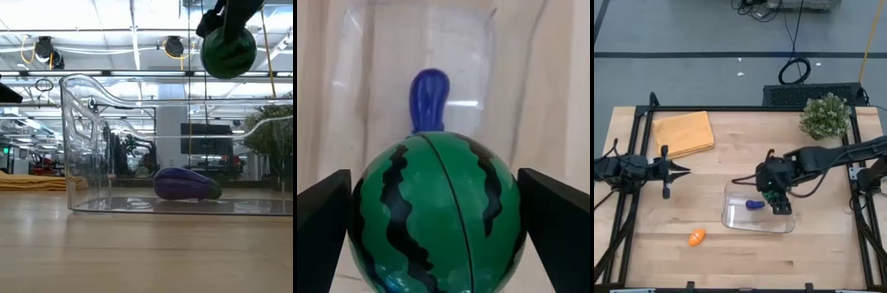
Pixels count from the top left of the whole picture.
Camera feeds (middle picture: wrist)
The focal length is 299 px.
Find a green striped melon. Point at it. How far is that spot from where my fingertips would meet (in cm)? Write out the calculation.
Where the fingertips would meet: pixel (431, 180), depth ≈ 10.9 cm
Green striped melon: pixel (432, 210), depth ≈ 7.8 cm
Forward = object depth − fingertip depth = 7.8 − 10.9 = -3.1 cm
Right of the fingertips ≈ -0.3 cm
Down from the fingertips ≈ 0.3 cm
Total distance = √(forward² + right² + down²) = √((-3.1)² + (-0.3)² + 0.3²) = 3.1 cm
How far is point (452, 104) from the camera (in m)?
0.247
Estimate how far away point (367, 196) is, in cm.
8.6
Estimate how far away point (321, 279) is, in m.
0.078
